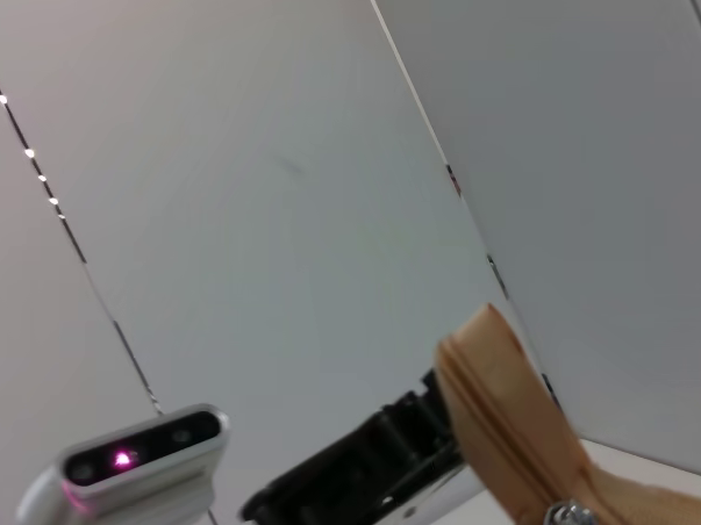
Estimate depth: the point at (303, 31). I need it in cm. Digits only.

81.4

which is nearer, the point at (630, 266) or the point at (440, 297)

point at (630, 266)

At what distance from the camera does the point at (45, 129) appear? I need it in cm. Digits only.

73.3

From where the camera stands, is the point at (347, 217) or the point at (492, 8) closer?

point at (492, 8)

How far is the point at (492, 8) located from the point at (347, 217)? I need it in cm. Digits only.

27.7

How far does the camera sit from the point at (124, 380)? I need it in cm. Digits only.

73.6

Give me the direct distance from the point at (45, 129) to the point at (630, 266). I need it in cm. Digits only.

58.6

